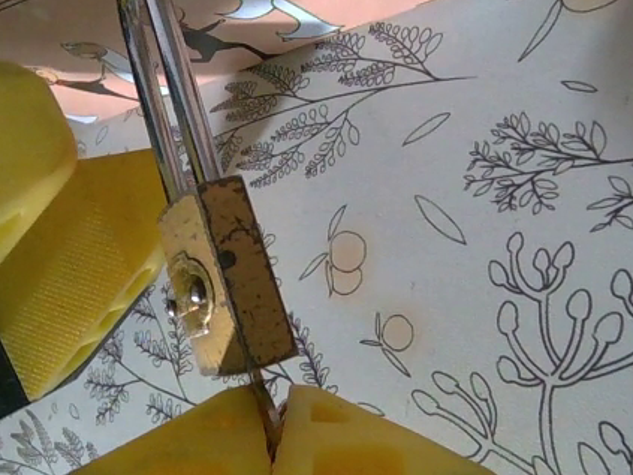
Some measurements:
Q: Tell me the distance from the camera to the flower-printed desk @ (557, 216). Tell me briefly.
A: About 0.100m.
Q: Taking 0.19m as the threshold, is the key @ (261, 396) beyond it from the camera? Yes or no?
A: no
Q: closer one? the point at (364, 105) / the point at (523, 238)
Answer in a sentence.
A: The point at (523, 238) is closest.
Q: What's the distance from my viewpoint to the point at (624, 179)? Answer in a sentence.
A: It's about 0.094m away.
